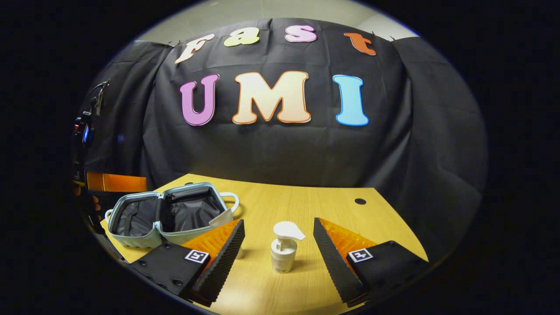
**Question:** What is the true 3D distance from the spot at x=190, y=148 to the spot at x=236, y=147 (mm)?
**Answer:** 320

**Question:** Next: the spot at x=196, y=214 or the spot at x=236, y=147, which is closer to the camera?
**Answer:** spot at x=196, y=214

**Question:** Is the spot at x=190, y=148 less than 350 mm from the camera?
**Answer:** No

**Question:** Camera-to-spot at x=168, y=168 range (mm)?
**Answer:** 763

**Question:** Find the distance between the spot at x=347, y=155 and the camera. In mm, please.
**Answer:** 604

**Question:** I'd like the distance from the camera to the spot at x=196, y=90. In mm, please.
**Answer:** 592

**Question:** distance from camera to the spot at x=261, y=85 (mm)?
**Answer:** 583

